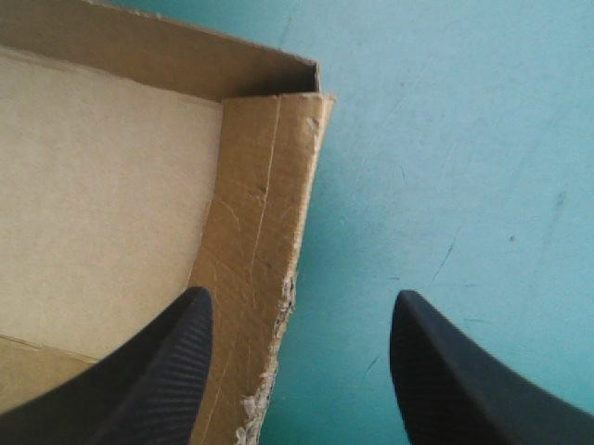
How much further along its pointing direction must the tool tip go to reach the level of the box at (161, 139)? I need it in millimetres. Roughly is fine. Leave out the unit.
168
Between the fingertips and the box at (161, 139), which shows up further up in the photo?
the box at (161, 139)
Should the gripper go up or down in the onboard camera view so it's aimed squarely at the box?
up
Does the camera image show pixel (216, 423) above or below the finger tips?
below
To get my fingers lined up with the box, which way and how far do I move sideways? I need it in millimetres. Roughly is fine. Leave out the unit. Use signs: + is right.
-82
